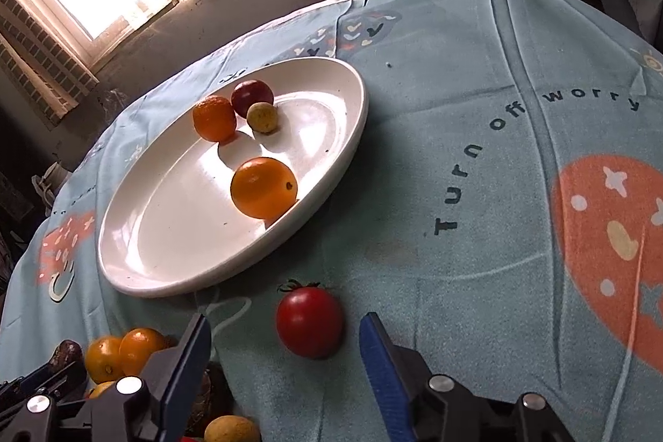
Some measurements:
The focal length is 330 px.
- Depth of the red cherry tomato located at 309,322 from the viewer?
- 133 millimetres
- How wide should I open the fingers to get around the red cherry tomato located at 309,322?
- 30 millimetres
